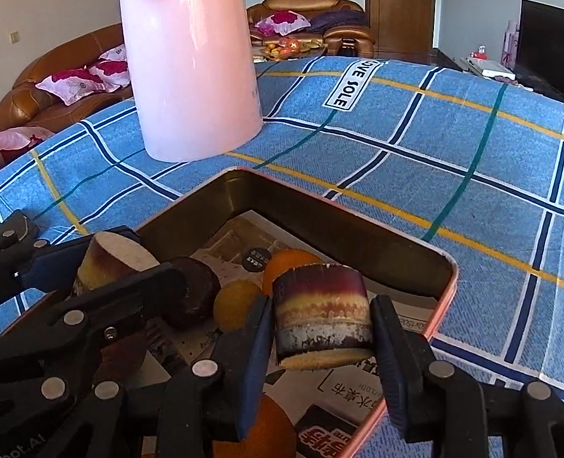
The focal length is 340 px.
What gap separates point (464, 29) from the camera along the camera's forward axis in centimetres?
254.2

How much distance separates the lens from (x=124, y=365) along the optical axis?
0.416ft

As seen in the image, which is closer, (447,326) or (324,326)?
(324,326)

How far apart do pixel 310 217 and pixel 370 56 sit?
3.17 m

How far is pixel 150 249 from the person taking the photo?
182mm

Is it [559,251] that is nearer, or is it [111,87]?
[559,251]

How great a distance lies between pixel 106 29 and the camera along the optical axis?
240.8 centimetres

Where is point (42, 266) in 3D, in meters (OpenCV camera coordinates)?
(-0.100, 0.016, 0.112)

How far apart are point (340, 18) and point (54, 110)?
269.8cm

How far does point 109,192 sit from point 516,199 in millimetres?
357

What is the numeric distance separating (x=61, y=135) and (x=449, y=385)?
17.62 inches

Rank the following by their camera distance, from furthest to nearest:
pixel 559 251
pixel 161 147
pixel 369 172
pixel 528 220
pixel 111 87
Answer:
pixel 111 87 → pixel 161 147 → pixel 369 172 → pixel 528 220 → pixel 559 251

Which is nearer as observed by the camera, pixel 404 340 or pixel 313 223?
pixel 404 340

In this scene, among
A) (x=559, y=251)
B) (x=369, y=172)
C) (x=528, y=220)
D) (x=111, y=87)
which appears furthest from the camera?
(x=111, y=87)

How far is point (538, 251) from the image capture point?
180mm

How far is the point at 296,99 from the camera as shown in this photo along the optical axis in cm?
36.8

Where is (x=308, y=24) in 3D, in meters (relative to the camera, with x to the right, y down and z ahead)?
(0.211, -2.021, 2.870)

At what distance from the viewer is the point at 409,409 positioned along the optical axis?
66mm

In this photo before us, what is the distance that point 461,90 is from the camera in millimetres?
278

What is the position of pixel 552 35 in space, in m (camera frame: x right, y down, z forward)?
(1.292, -0.954, 1.015)

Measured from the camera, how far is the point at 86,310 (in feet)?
0.30

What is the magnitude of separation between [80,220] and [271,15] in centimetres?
354.1

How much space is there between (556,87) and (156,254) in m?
1.79
